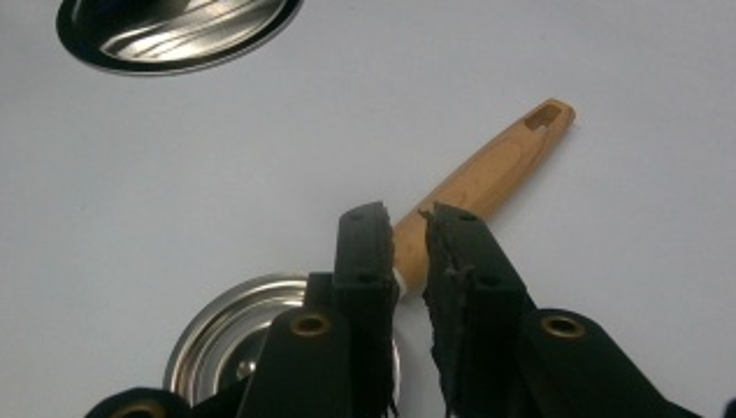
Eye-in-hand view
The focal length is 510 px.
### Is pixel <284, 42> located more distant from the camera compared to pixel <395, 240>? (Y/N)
Y

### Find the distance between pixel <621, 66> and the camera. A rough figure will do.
As far as I can tell, pixel <621, 66> is 10 in from the camera.

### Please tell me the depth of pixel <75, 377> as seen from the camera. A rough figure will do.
The camera is separated from pixel <75, 377> by 7 in.

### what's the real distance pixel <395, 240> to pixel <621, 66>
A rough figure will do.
The vector from pixel <395, 240> to pixel <621, 66> has a length of 7 in.

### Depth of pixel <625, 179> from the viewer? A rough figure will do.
The camera's distance to pixel <625, 179> comes out to 8 in.

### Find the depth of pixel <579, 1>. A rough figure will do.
The distance from the camera to pixel <579, 1> is 12 in.

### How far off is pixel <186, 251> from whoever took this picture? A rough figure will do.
The distance from the camera to pixel <186, 251> is 8 in.

